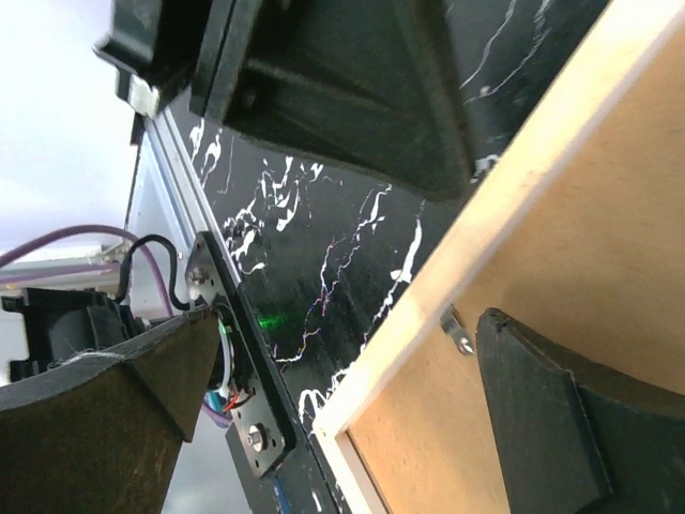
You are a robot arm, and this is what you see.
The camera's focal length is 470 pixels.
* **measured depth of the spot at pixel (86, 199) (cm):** 59.0
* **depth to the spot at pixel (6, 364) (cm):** 25.1
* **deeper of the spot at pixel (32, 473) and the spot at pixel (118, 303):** spot at pixel (118, 303)
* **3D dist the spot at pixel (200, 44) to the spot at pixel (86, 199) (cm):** 54.7
